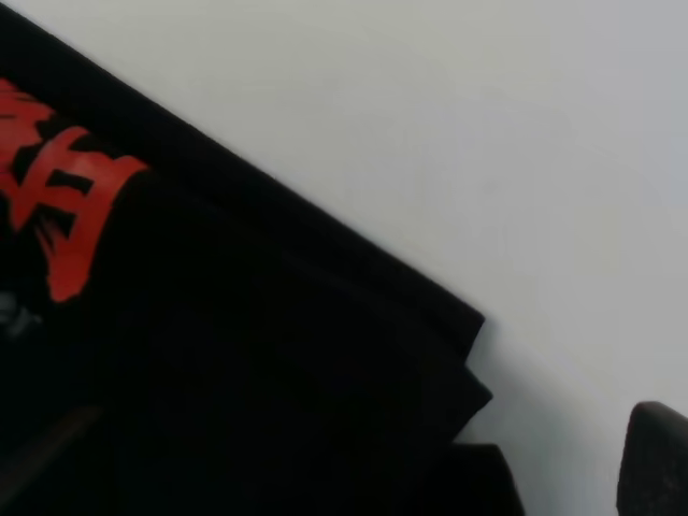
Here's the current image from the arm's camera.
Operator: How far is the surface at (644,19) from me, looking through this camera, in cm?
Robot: 20.0 cm.
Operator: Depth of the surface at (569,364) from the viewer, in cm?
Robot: 20.1 cm.
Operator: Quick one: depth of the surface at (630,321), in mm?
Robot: 199 mm.
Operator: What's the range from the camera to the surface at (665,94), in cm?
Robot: 19.9 cm.
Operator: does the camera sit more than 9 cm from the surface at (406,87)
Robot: Yes.
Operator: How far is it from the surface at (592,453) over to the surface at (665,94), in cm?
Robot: 11.2 cm.
